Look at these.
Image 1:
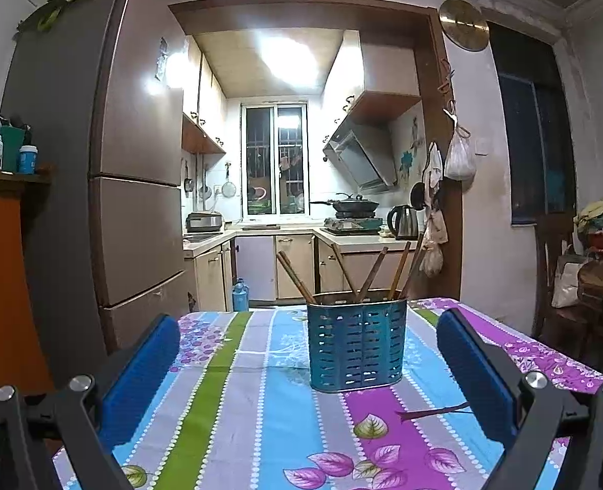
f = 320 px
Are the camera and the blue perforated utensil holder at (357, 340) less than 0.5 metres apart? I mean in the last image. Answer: yes
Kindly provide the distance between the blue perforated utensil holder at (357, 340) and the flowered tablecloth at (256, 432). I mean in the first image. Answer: 0.189 metres
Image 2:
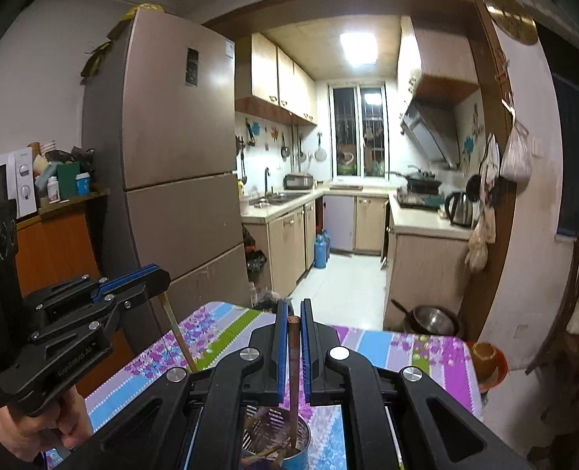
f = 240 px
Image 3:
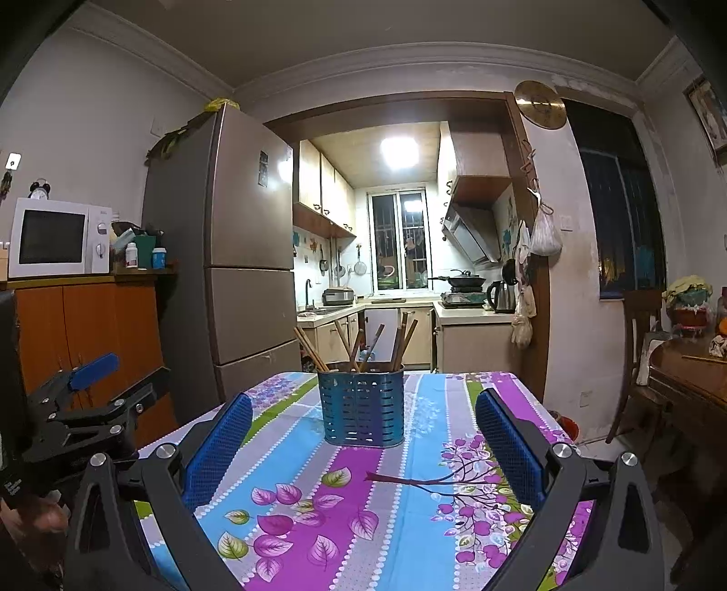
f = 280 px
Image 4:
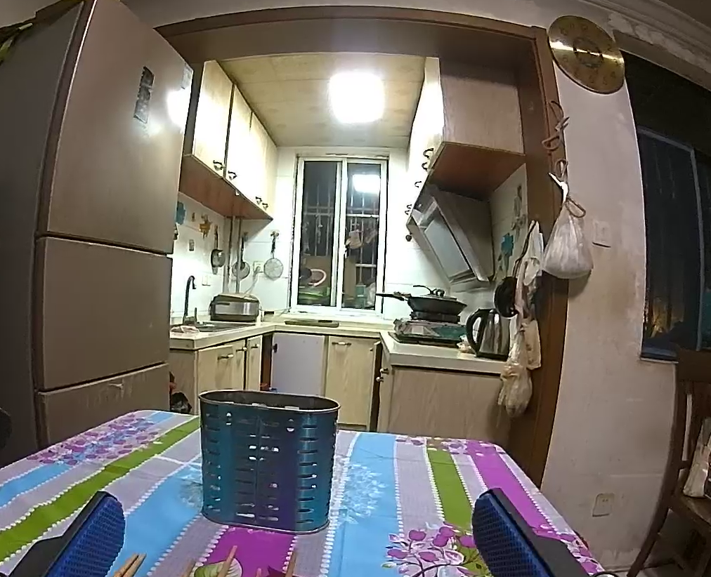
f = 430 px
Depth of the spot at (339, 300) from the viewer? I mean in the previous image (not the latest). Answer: 3.291 metres
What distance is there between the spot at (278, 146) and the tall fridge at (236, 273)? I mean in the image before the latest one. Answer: 0.703 metres
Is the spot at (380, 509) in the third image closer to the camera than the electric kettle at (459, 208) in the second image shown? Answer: yes
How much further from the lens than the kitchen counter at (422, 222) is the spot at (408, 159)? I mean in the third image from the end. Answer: 1.379 metres
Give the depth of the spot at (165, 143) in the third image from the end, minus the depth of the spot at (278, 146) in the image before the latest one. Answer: -0.483 metres
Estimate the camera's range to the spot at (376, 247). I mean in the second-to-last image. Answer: 3.661 metres
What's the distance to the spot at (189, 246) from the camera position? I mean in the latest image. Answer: 2.808 metres
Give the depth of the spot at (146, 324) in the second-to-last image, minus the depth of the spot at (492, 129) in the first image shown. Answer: -0.578 metres
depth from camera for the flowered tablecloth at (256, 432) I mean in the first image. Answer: 0.340 metres
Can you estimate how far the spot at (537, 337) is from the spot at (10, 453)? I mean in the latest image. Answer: 1.643 metres
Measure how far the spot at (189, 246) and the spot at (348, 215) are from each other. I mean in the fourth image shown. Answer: 1.441 metres
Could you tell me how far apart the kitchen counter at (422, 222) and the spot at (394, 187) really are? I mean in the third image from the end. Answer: 1.605 metres
